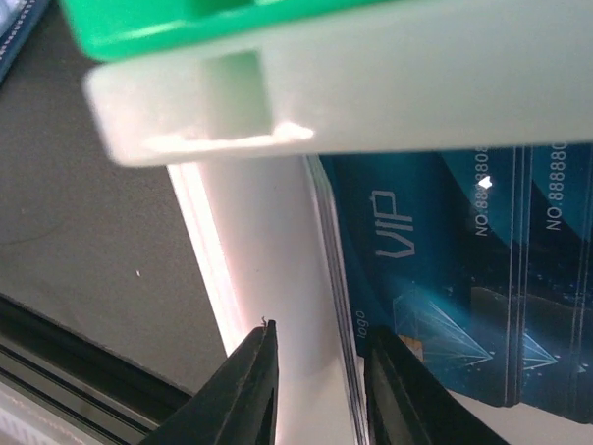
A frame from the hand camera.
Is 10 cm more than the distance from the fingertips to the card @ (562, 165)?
yes
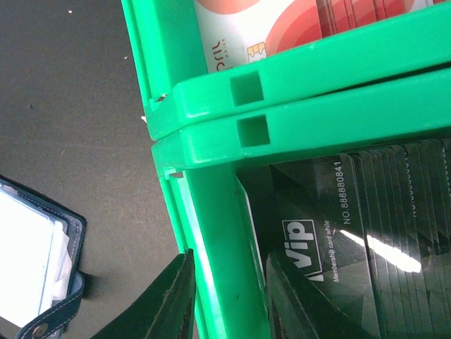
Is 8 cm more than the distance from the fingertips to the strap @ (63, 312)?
no
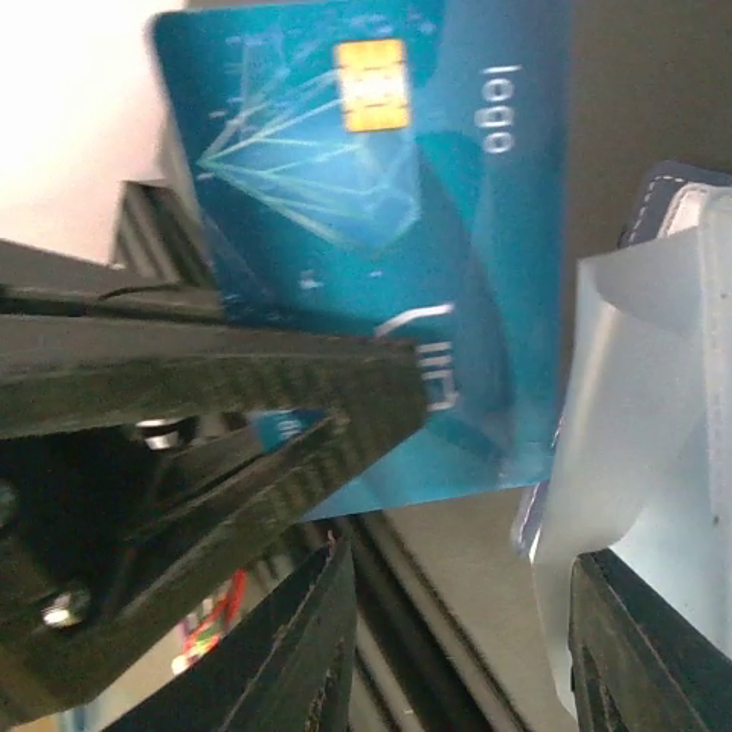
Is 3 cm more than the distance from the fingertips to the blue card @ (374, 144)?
no
